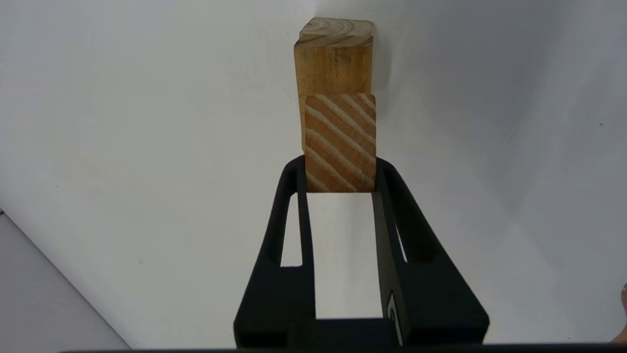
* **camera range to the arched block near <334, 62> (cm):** 10.2
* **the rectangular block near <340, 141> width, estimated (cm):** 2.4
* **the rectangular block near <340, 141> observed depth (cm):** 10.4
